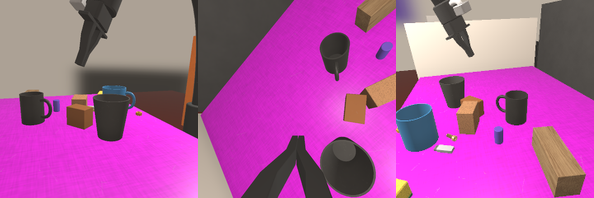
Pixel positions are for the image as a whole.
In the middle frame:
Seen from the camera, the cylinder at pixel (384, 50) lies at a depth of twenty-two centimetres.
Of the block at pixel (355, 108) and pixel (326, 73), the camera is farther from pixel (326, 73).
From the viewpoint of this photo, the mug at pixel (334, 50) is twenty-nine centimetres away.
